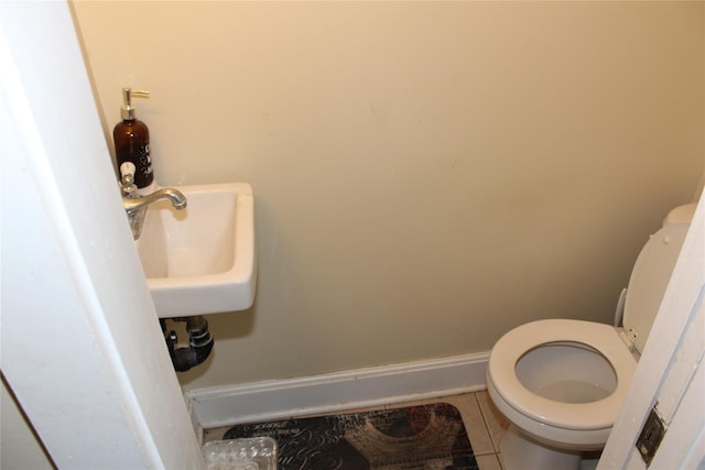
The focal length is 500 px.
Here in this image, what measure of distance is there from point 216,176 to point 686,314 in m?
1.06

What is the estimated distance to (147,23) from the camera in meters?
1.06

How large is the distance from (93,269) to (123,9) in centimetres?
80

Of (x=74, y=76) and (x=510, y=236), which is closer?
(x=74, y=76)

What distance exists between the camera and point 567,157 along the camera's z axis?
1417mm

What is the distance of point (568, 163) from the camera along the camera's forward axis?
143 cm

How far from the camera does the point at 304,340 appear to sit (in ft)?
5.39

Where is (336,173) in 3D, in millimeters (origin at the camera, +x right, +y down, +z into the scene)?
(-43, -165, 1339)

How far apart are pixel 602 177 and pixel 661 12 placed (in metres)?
0.45

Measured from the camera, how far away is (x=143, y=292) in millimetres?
612

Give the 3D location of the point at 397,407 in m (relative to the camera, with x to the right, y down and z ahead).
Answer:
(0.16, 0.62, 1.81)

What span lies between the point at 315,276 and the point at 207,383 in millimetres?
557

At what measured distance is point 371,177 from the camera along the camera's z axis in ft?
4.48

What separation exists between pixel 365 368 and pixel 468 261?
0.53 m

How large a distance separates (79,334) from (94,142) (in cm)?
18

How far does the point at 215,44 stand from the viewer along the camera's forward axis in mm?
1110

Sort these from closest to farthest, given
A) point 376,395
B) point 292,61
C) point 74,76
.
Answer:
point 74,76
point 292,61
point 376,395

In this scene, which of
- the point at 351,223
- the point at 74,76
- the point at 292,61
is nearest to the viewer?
the point at 74,76

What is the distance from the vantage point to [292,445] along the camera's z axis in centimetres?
169

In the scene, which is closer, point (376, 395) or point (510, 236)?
point (510, 236)

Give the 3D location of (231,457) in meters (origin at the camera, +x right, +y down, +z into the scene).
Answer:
(-0.26, 0.49, 1.10)

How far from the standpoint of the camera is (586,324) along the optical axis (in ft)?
5.03

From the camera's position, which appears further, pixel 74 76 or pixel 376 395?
pixel 376 395
